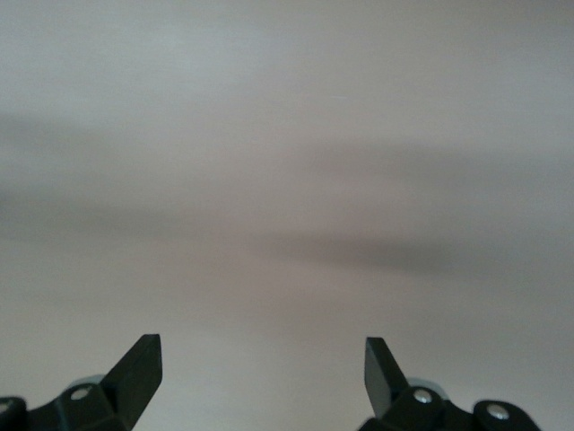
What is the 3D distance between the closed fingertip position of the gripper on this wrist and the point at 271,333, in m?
0.269

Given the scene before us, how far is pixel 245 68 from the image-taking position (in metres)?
0.329

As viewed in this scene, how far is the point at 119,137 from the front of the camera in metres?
0.361

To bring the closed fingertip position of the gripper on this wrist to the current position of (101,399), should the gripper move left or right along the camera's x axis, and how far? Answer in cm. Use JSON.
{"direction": "left", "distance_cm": 4.7}

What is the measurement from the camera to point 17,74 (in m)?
0.349

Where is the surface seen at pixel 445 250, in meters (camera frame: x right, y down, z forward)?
(0.166, 0.036, 0.369)

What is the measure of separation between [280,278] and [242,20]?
0.869 ft

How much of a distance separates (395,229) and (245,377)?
0.268 m

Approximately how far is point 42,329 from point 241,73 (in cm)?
41.6

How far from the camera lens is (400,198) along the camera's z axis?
1.166ft

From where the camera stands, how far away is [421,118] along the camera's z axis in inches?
12.97

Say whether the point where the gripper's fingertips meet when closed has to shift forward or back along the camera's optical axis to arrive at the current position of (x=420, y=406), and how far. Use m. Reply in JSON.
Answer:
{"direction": "back", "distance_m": 0.065}

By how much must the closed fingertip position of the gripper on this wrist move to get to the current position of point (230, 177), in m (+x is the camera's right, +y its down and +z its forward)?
(-0.051, -0.101, 0.200)

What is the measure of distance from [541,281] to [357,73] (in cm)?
29.5

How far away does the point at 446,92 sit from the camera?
320mm

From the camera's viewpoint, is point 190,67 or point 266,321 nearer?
point 190,67

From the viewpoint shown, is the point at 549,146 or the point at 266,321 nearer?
the point at 549,146

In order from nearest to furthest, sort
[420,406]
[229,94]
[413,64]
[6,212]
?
[420,406]
[413,64]
[229,94]
[6,212]

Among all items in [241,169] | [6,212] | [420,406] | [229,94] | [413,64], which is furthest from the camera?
[6,212]

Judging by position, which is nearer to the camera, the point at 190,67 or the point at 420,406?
the point at 420,406

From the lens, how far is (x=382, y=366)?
0.121 meters

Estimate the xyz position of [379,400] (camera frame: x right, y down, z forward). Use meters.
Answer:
(0.032, 0.066, 0.123)

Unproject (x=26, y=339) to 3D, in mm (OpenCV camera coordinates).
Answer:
(-350, 164, 458)

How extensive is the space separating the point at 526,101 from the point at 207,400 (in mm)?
503

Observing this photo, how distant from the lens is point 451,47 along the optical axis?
308 mm

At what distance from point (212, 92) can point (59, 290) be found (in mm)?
313

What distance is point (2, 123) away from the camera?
14.46 inches
